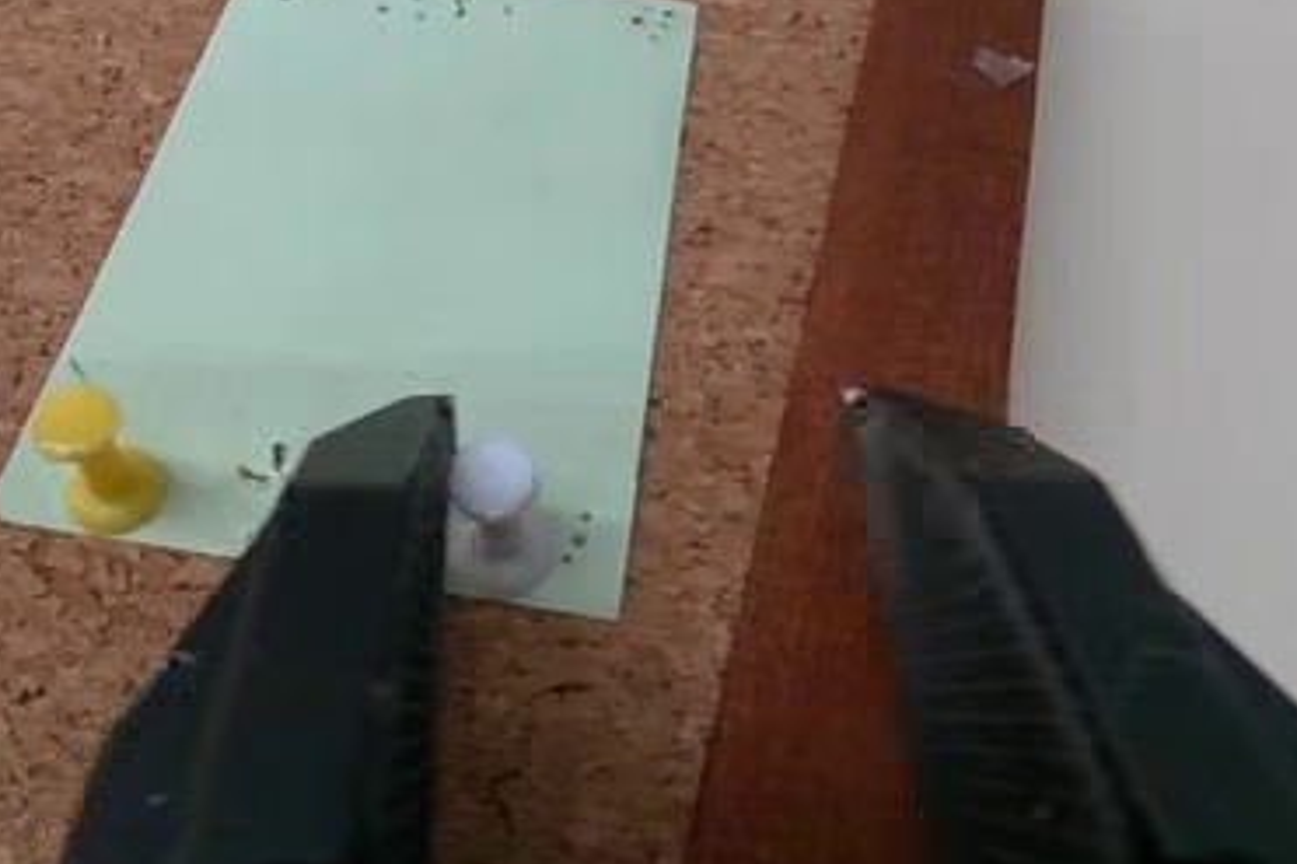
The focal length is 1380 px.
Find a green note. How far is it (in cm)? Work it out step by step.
Location: (410, 176)
Endpoints: (115, 237), (656, 310)
Size in the image = √((656 − 115)² + (310 − 237)²) = 546 px
True size ≈ 5.0 cm
Depth = focal length × true size ÷ size in the image = 1380 × 5.0 ÷ 546 = 12.6 cm
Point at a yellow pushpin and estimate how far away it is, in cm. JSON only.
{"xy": [117, 487], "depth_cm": 10.7}
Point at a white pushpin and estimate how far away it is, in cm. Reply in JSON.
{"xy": [505, 543], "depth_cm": 10.6}
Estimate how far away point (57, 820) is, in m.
0.094
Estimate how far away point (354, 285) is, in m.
0.126
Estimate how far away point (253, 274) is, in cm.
12.6
